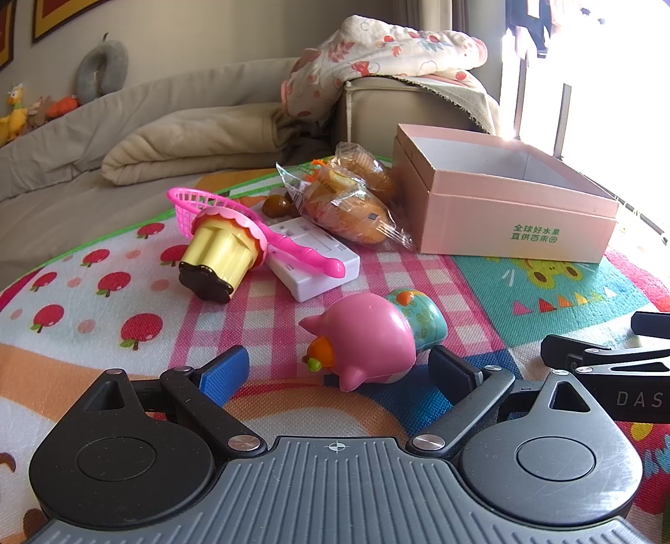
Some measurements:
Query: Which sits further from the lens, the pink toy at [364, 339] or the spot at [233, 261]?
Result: The spot at [233, 261]
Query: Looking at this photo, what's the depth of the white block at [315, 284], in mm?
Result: 191 mm
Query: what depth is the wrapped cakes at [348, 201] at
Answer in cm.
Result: 21.0 cm
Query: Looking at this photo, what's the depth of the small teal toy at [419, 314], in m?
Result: 0.144 m
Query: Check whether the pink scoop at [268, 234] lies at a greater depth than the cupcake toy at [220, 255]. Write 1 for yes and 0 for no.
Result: 1
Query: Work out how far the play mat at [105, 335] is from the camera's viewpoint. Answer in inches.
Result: 6.1 in
